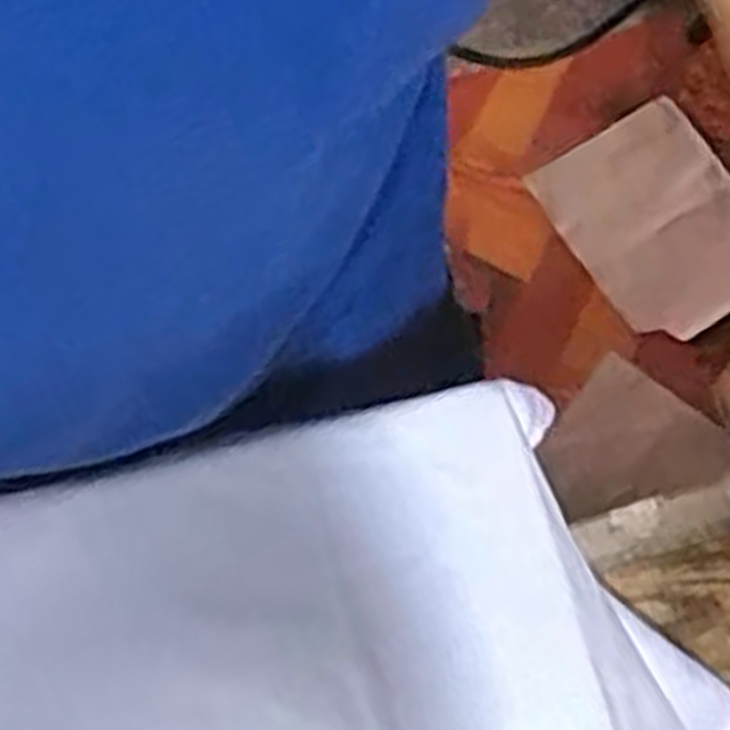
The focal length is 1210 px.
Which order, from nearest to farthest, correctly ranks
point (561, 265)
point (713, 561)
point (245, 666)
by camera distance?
point (245, 666) → point (713, 561) → point (561, 265)

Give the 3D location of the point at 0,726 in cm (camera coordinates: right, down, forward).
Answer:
(-13.5, 13.4, 46.4)

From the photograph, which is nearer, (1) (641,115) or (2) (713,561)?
(2) (713,561)

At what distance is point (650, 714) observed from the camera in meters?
0.537

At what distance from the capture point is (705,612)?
0.607 m

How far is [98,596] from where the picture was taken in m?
0.484

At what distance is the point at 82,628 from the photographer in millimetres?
480

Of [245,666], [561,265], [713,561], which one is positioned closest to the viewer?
[245,666]

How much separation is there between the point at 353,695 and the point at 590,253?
100.9 cm

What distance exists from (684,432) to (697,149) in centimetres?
36.6

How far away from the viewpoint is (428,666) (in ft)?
1.560

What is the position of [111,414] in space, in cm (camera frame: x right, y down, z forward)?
(-8.2, 1.5, 39.6)

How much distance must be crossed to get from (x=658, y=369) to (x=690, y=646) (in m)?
0.779

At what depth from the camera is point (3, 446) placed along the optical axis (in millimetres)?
413

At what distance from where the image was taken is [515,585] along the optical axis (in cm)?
48.8

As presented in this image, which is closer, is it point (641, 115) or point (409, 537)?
point (409, 537)

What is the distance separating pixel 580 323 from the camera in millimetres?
1373

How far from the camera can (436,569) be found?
0.485m

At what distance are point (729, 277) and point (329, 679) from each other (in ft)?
3.421

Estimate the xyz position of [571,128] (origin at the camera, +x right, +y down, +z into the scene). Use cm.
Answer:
(25.4, -29.2, 146.4)

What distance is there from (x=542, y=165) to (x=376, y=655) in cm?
105.4

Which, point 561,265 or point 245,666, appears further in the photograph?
point 561,265

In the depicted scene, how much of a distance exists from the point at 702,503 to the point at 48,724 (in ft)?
1.121
